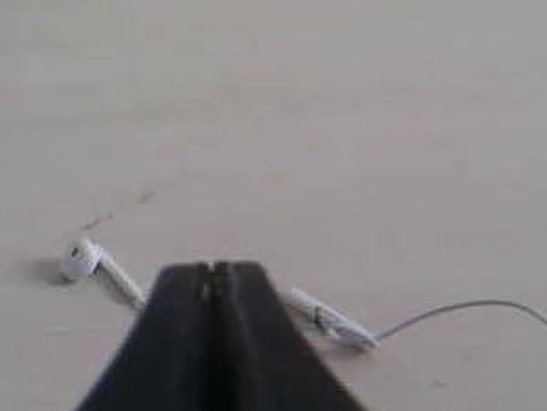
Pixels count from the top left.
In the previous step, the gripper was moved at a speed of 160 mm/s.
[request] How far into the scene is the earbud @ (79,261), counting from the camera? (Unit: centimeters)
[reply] About 36.1 cm
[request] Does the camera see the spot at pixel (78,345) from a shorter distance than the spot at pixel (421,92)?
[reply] Yes
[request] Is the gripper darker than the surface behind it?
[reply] Yes, the gripper is much darker than the pale surface.
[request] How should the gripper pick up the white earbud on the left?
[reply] Gently, by its stem.
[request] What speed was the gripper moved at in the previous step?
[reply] The gripper was moved at 160 mm/s.
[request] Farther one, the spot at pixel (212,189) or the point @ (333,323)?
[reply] The spot at pixel (212,189)
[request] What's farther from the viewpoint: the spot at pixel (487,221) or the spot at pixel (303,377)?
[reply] The spot at pixel (487,221)
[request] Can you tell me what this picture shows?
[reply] A dark gripper is in front of white earphone pieces lying on a plain, pale surface, with a thin grey cord running off to the right.
